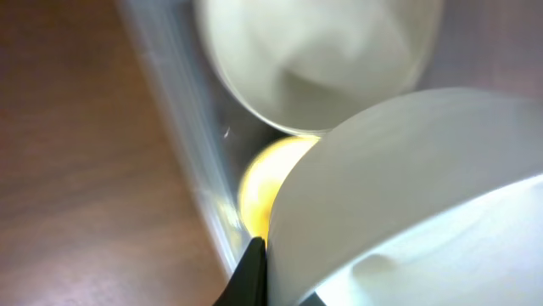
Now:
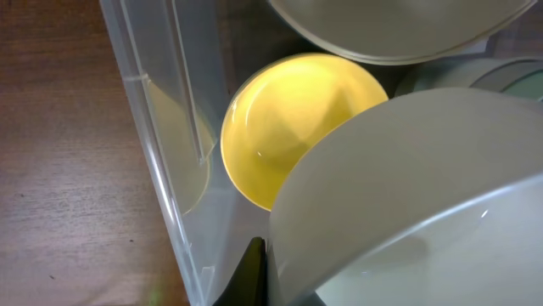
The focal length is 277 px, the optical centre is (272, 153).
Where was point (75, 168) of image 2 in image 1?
[121, 265]
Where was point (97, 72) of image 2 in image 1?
[134, 184]
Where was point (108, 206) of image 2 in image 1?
[150, 292]
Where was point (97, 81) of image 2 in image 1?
[135, 191]
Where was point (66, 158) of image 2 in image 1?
[113, 258]
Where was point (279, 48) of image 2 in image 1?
[266, 137]
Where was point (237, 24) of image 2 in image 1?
[234, 128]
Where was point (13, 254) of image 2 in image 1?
out of view
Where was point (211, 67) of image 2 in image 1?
[220, 161]
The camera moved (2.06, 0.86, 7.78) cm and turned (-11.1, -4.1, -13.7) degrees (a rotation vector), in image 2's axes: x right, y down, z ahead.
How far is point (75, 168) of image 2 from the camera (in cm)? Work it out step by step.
Match in image 1: (121, 265)
Lens distortion: small
Corrected for the turn = (121, 265) rotated by (11.1, 4.1, 13.7) degrees = (137, 171)
Shift in x = 137 - 75 = 62 px
Pixels from centre = 137 - 272 = -135 px
Depth = (focal length · move right - pixels from centre · move ahead) / shift = (277 · 2.06 - (-135) · 7.78) / 62 = (570.62 - (-1050.3)) / 62 = 1620.92 / 62 = 26.1 cm
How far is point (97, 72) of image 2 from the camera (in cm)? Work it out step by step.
Match in image 1: (134, 184)
Lens distortion: small
Corrected for the turn = (134, 184) rotated by (11.1, 4.1, 13.7) degrees = (160, 100)
Shift in x = 160 - 97 = 63 px
Pixels from centre = 160 - 272 = -112 px
Depth = (focal length · move right - pixels from centre · move ahead) / shift = (277 · 2.06 - (-112) · 7.78) / 63 = (570.62 - (-871.36)) / 63 = 1441.98 / 63 = 22.9 cm
